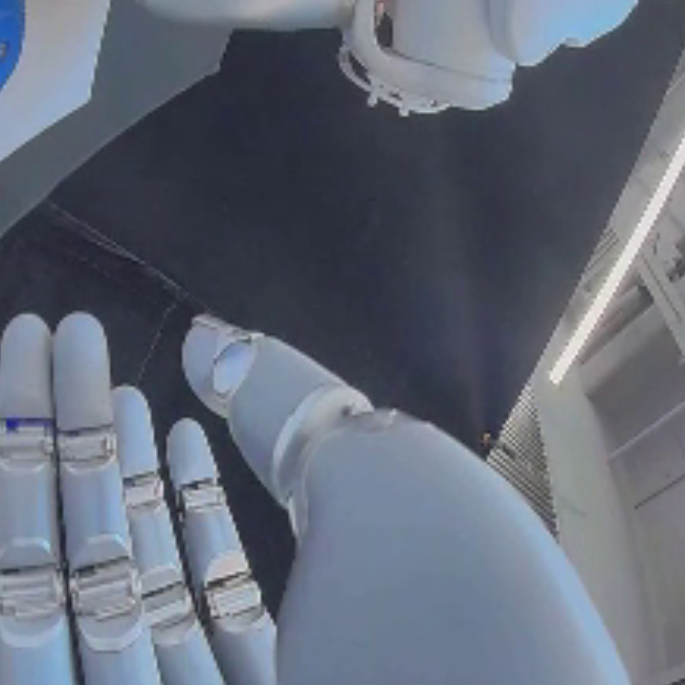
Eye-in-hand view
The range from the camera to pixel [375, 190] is 104 cm.
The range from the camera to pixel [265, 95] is 90 cm.
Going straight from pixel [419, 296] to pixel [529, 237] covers 36 cm.
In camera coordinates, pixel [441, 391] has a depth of 128 cm.
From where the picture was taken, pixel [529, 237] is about 117 cm away.
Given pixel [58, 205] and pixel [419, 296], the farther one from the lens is pixel [419, 296].
